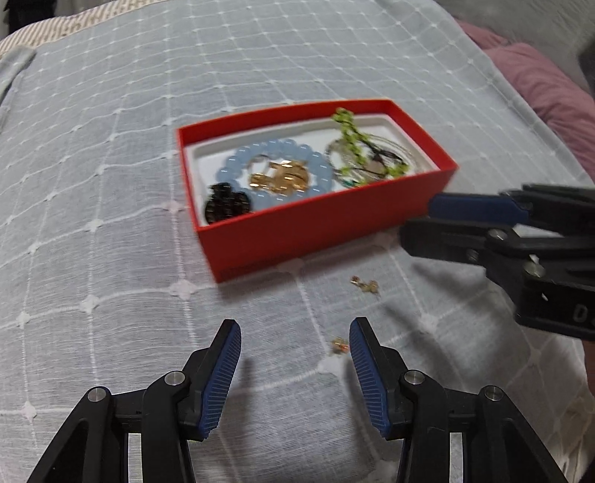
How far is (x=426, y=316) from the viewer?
16.5 cm

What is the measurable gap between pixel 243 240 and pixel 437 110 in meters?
0.372

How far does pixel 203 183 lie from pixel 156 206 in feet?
0.212

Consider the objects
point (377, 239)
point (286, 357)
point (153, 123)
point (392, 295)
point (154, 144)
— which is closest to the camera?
point (286, 357)

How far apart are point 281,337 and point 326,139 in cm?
14.5

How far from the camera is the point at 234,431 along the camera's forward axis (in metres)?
0.117

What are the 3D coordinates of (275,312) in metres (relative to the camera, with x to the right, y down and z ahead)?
(-0.013, 0.038, 0.161)

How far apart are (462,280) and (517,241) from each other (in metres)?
0.117

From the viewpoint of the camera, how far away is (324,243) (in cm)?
18.1

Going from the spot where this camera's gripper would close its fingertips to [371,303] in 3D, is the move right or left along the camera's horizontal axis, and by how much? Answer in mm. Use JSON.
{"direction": "right", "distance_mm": 48}

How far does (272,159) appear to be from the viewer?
17.6 centimetres

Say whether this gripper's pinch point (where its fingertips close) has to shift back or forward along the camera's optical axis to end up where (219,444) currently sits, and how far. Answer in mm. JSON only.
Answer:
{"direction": "back", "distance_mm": 18}

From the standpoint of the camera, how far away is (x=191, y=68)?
0.370 meters

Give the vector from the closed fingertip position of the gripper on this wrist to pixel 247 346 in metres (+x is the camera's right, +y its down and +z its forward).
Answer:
(-0.029, 0.021, 0.017)

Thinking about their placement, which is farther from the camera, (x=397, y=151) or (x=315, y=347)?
(x=397, y=151)

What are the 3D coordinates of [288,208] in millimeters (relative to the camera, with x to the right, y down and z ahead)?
(-5, -20, 136)

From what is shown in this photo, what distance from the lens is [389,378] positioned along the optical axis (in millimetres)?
77

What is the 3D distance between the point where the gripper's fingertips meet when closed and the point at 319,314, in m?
0.035

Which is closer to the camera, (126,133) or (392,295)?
(392,295)

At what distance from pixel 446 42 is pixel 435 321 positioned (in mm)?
666

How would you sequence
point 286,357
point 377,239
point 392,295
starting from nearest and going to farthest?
point 286,357
point 392,295
point 377,239

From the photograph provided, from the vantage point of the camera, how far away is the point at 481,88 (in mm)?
416

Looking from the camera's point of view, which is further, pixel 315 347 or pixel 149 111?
pixel 149 111

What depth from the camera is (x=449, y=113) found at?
33.7cm

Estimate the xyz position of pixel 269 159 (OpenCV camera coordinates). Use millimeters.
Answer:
(-19, -60, 175)

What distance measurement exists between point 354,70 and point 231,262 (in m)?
0.432

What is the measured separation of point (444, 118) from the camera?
324 millimetres
